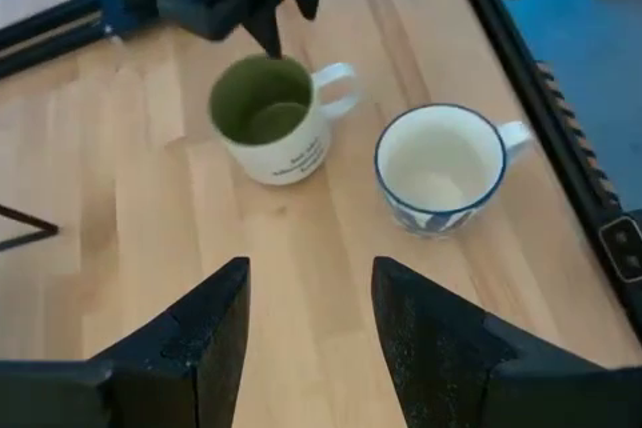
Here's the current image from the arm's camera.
[request] teleop check: sideways distance from claw to the white mug near 442,171?
[reply] 14.6 cm to the right
[request] Which way is the olive-green mug near 268,119 from the fingertips, left or right, and how far?
[reply] 1.2 cm to the left
